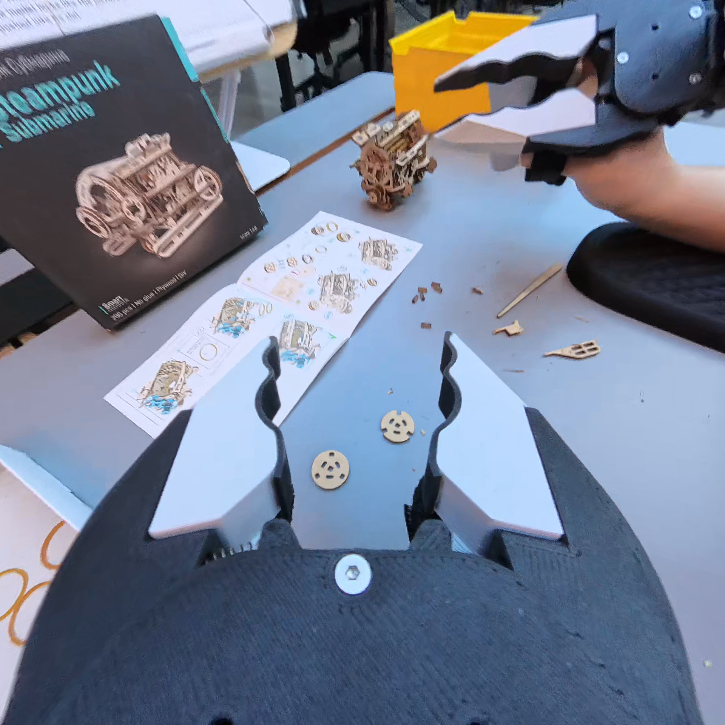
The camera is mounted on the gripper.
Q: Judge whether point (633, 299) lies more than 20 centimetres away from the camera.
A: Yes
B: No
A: A
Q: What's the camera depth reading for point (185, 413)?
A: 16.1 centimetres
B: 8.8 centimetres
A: B
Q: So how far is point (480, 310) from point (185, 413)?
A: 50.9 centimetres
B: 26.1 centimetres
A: B
